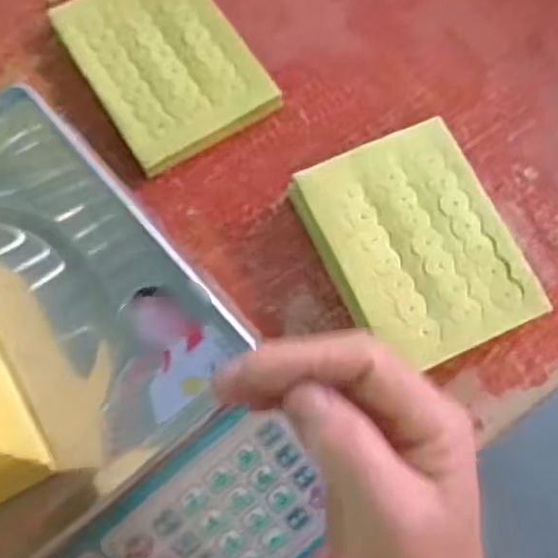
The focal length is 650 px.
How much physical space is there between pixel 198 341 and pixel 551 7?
405mm

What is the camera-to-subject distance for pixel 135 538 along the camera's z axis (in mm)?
336

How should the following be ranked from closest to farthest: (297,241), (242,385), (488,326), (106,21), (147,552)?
(242,385)
(147,552)
(488,326)
(297,241)
(106,21)

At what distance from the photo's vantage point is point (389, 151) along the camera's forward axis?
45.3cm

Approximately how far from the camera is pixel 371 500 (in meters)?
0.214

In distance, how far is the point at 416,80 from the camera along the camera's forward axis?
514 mm

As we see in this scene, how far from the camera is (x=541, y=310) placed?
16.47 inches

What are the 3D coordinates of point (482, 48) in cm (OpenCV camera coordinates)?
(16.2, -18.3, 52.0)

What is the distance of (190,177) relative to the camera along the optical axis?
0.491 metres

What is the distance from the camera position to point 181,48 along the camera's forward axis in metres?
0.511

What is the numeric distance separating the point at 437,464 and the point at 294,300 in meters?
0.240

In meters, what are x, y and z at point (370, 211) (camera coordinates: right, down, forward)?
(0.063, -0.046, 0.443)

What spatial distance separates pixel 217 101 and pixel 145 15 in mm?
94

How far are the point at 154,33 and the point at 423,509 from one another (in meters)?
0.426

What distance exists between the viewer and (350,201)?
17.62 inches

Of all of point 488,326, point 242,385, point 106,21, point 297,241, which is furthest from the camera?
point 106,21

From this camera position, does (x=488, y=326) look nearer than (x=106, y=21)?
Yes

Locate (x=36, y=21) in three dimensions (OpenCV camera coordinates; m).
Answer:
(-0.190, -0.202, 0.539)

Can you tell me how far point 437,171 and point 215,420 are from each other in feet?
0.766

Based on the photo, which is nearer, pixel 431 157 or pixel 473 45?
pixel 431 157

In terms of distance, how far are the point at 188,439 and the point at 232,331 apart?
6.1 centimetres

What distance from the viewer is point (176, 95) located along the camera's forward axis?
19.59 inches

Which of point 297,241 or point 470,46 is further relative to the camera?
point 470,46
